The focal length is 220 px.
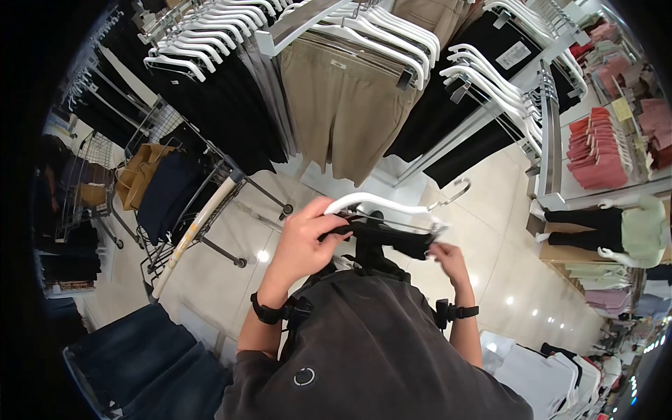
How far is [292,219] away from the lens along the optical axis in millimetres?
270

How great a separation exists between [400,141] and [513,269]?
173.8 cm

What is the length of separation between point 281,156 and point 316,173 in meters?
0.42

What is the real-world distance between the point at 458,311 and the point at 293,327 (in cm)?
35.5

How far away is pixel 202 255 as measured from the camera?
3.429ft

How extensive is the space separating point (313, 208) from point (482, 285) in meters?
1.82

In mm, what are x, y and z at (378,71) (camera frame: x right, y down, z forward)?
(35, -288, 350)

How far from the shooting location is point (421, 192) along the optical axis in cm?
157.7

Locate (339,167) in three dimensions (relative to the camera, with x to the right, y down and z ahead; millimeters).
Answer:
(-90, -214, 894)

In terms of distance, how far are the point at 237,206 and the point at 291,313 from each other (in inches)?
51.98

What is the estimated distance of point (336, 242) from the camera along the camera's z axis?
298 mm

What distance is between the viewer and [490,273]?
1.60m

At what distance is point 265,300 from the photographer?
0.29 m

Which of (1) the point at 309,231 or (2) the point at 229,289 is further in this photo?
(2) the point at 229,289

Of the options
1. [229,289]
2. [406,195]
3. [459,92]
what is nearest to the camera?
[459,92]

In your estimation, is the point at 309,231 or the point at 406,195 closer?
the point at 309,231

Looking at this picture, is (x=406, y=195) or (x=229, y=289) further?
(x=406, y=195)

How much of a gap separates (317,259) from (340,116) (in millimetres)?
428

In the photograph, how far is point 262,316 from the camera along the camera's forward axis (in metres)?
0.29

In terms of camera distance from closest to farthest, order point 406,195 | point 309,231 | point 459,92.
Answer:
1. point 309,231
2. point 459,92
3. point 406,195

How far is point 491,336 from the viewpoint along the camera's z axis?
165.7cm

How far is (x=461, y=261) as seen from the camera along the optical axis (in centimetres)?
47.0

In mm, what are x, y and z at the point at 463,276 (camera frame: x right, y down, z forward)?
(240, 137, 448)
